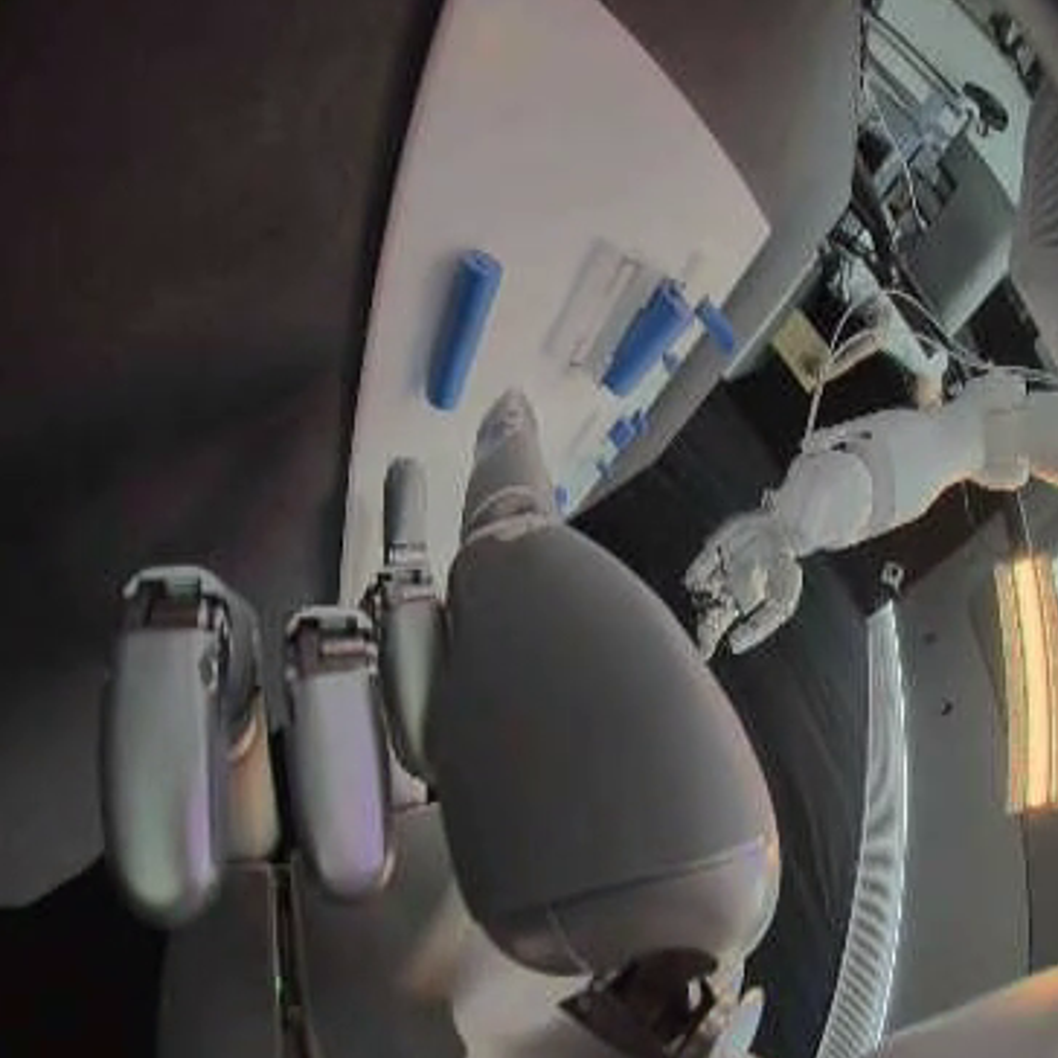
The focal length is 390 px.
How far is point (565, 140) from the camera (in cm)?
10.1
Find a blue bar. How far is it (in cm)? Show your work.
Pixel: (478, 277)
Opposite edges: (436, 407), (485, 252)
Size in pixels = √((485 − 436)² + (407 − 252)²) = 163 px
Real size ≈ 4.9 cm
Distance from the camera = focal length × real size ÷ size in pixels = 390 × 4.9 ÷ 163 = 11.7 cm
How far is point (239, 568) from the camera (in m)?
0.146
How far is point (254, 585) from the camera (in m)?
0.162
